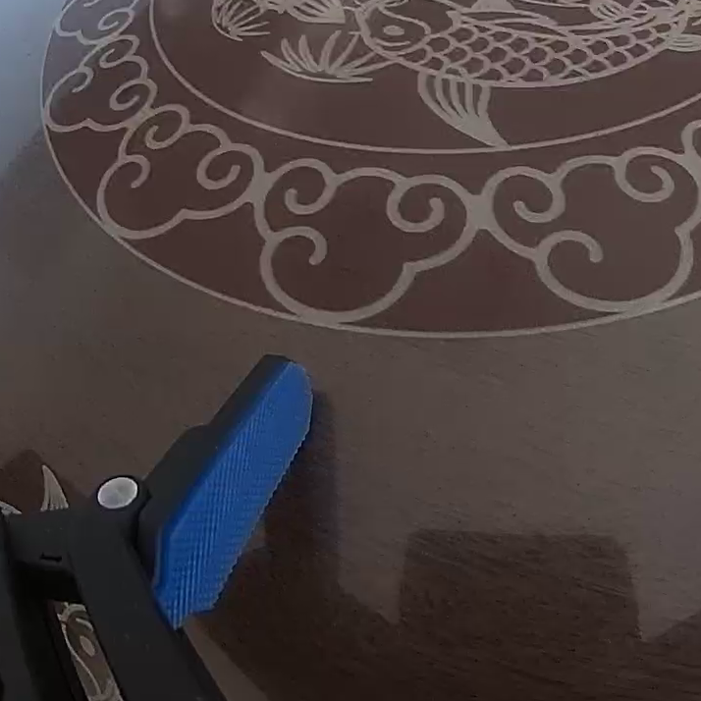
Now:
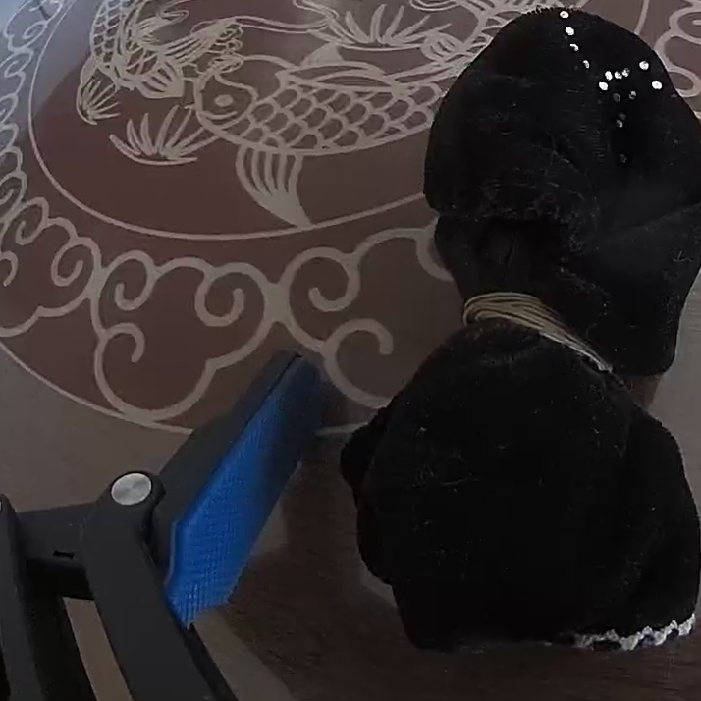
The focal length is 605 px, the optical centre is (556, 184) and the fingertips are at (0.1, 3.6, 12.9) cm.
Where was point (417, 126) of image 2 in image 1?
[599, 72]
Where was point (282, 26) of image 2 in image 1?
out of view
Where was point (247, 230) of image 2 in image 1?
[439, 146]
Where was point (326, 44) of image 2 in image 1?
out of view
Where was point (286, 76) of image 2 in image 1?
[457, 15]
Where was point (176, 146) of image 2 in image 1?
[344, 66]
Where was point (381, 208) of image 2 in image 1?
[575, 137]
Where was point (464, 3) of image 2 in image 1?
out of view
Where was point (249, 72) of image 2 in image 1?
[417, 8]
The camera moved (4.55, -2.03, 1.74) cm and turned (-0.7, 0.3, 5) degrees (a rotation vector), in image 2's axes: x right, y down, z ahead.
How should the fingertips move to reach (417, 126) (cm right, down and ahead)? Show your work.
In image 1: (599, 72)
Lens distortion: small
With the camera's turn undone = (599, 72) rotated by (0.7, -0.3, -5) degrees = (586, 61)
Disparity in x = 586 - 417 = 169 px
Pixels from centre = 586 - 556 = 30 px
Depth = (focal length * move right - pixels from centre * move ahead) / disparity = (605 * 4.55 - 30 * 1.74) / 169 = (2752.75 - 52.2) / 169 = 2700.55 / 169 = 16.0 cm
Right of the camera = (x - centre x) * depth / focal length = (417 - 556) * 16.0 / 605 = -3.7 cm
Down from the camera = (y - centre y) * depth / focal length = (126 - 184) * 16.0 / 605 = -1.5 cm
Offset = (right, down, depth) - fingertips = (-3.7, -1.5, 16.0) - (0.1, 3.6, 12.9) = (-3.8, -5.1, 3.1) cm
Is that point where the fingertips would close? no
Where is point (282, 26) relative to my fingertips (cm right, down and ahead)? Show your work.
In image 1: out of view, so can't triangulate
Depth by eye ~ 18.6 cm
Right of the camera ~ -9.3 cm
Down from the camera ~ -5.4 cm
Offset = (right, down, depth) - fingertips = (-9.3, -5.4, 18.6) - (0.1, 3.6, 12.9) = (-9.4, -9.0, 5.7) cm
Is that point where the fingertips would close? no
